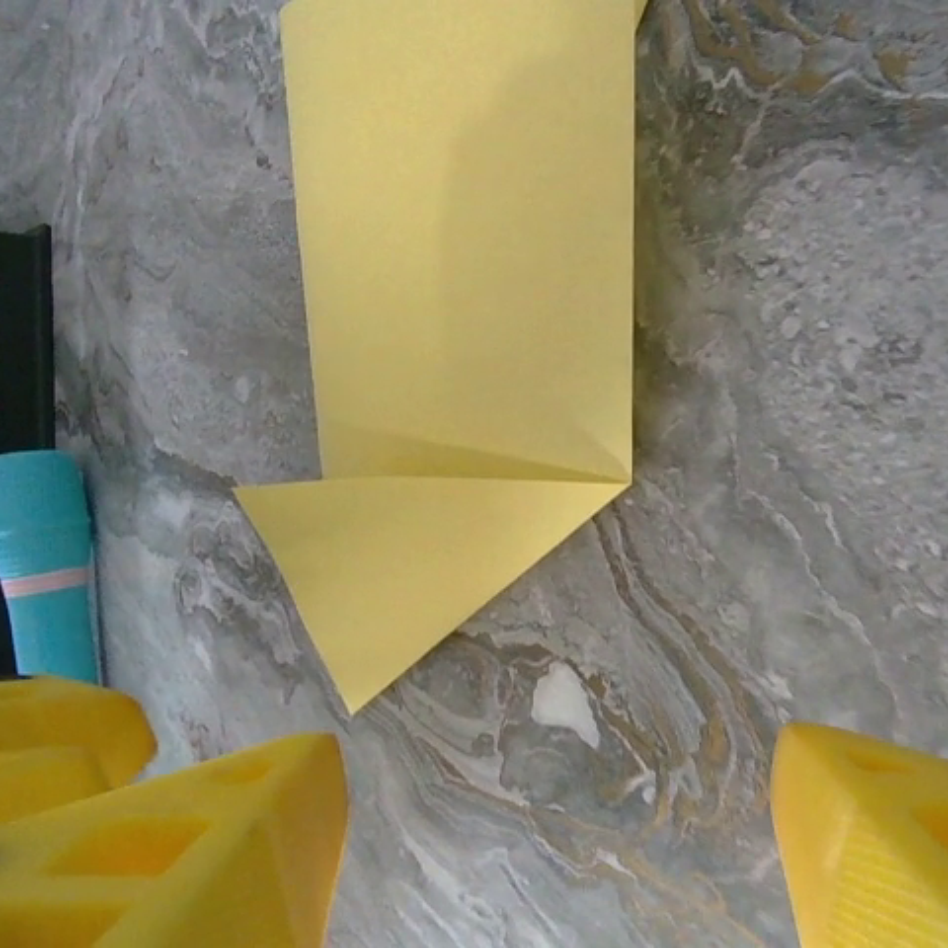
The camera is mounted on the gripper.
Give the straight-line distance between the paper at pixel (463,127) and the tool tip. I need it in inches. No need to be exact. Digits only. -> 6
